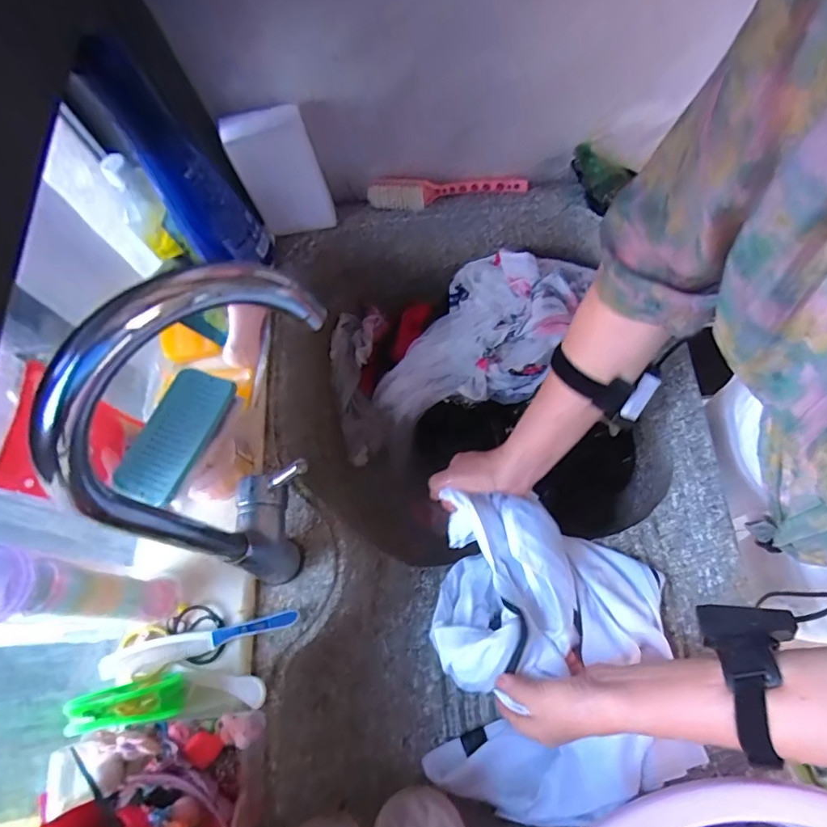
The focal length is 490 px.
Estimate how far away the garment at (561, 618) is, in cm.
51.1
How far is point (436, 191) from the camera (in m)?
0.663
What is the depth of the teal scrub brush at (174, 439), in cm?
47.7
